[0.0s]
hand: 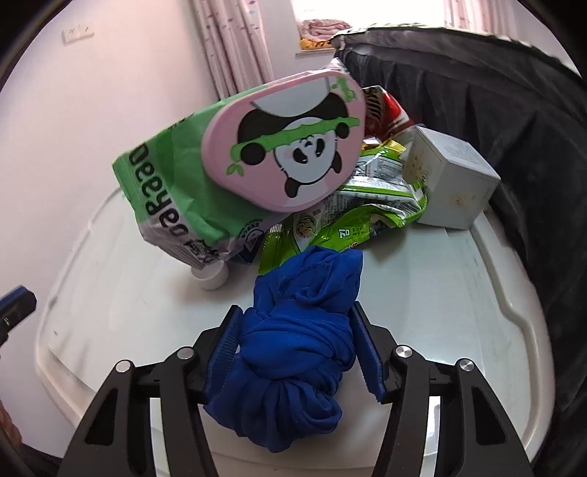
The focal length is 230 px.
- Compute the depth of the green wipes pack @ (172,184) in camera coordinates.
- The distance between the lens and the green wipes pack @ (172,184) is 9.2 cm.
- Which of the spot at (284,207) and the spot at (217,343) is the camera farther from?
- In this photo, of the spot at (284,207) and the spot at (217,343), the more distant one is the spot at (284,207).
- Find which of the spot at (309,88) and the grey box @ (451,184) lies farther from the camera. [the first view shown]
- Between the grey box @ (451,184) and the spot at (309,88), the one that lies farther from the camera is the grey box @ (451,184).
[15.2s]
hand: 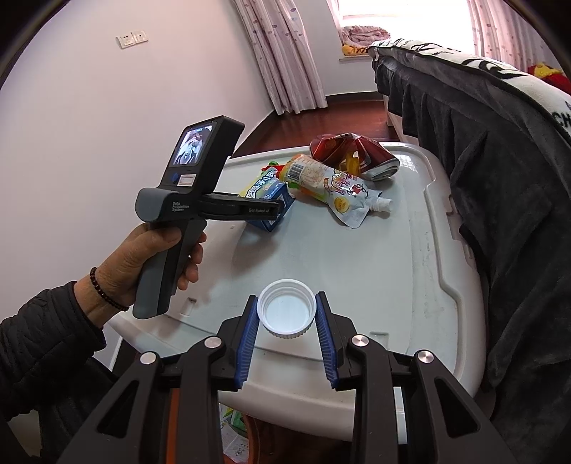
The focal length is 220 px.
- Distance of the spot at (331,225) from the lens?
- The camera depth at the spot at (331,225) is 27.1 cm.
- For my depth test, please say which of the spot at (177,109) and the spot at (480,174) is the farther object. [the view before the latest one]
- Comparing the spot at (480,174) and the spot at (177,109), the more distant object is the spot at (177,109).
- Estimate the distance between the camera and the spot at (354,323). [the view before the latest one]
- Measured from the camera, the spot at (354,323) is 10.1 cm away.
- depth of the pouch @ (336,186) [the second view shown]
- The estimated depth of the pouch @ (336,186) from the camera is 26.4 cm.
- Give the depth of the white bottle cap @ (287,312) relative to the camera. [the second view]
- The distance between the lens and the white bottle cap @ (287,312) is 11.5 cm.
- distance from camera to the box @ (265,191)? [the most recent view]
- The depth of the box @ (265,191) is 28.6 cm.
